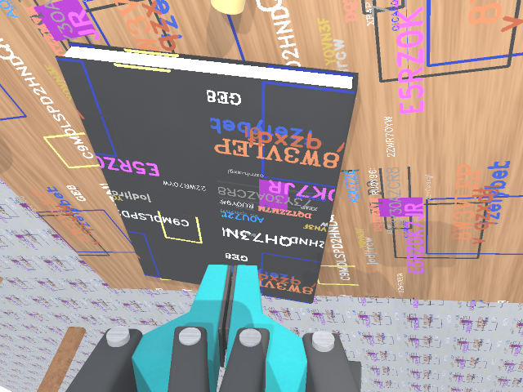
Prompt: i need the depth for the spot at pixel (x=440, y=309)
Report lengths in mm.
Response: The spot at pixel (x=440, y=309) sits about 1851 millimeters away.

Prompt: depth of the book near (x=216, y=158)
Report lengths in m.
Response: 0.250 meters, roughly.

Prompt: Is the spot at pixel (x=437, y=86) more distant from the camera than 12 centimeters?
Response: Yes.

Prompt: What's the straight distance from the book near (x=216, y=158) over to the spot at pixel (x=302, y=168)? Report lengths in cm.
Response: Just about 5.0 centimeters.

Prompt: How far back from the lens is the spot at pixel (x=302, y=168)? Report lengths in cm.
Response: Roughly 24.3 centimeters from the viewpoint.

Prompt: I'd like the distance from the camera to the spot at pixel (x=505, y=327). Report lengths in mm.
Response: Maybe 1860 millimeters.

